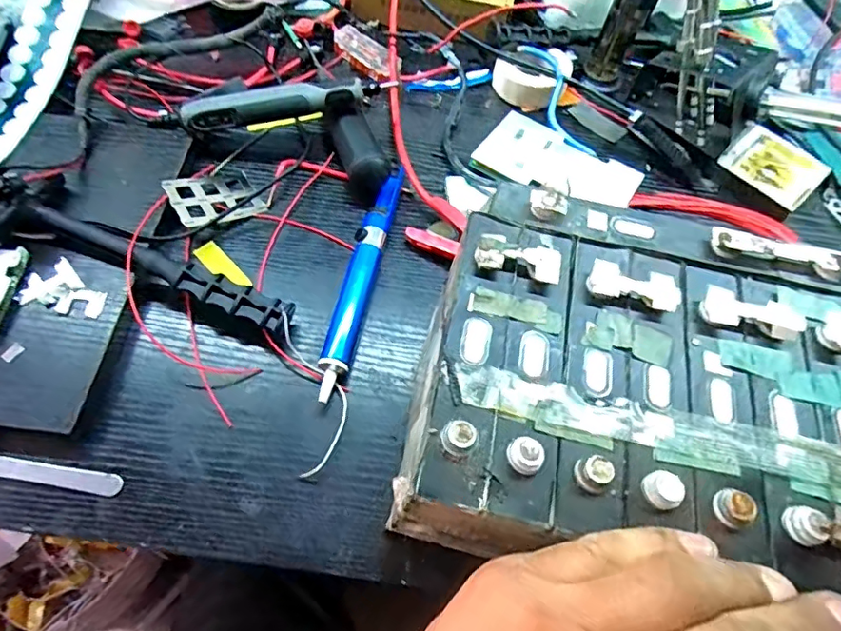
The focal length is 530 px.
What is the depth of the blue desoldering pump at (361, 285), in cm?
36.2
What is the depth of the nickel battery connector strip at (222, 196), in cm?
39.1
